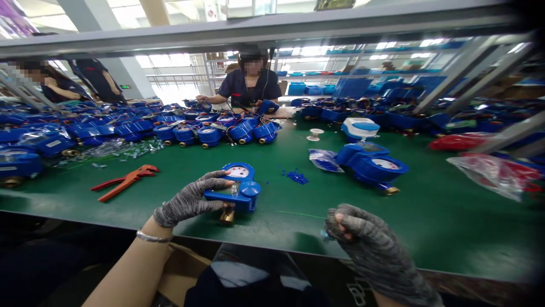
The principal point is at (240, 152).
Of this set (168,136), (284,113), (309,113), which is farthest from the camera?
(284,113)

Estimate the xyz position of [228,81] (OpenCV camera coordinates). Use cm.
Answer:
(-10.2, -80.6, 112.4)

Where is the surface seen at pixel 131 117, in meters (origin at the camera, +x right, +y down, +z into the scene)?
(-0.641, -0.279, 0.777)

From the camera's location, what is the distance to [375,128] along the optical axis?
1.748 ft

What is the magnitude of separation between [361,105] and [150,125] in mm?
1291

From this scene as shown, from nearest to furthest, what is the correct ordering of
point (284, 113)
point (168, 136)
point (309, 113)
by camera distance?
point (168, 136) < point (309, 113) < point (284, 113)

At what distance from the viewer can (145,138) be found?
70.5 centimetres

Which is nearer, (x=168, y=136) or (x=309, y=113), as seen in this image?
(x=168, y=136)

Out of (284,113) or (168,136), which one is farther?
(284,113)

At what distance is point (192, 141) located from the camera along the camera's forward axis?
1.953ft

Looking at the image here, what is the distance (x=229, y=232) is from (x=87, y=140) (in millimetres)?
916

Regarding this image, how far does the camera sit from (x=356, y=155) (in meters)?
0.377

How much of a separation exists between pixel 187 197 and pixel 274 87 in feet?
4.688

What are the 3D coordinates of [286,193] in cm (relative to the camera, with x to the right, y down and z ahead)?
(15.9, 18.6, 45.8)

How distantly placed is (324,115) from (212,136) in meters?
0.706

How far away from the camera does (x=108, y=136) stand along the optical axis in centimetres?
67.5

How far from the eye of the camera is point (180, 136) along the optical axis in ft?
1.915

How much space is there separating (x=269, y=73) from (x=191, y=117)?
0.922 meters

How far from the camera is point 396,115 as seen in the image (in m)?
0.683

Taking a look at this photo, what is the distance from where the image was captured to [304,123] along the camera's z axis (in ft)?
2.841

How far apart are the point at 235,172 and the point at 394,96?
1.149 m

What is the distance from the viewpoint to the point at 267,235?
279mm
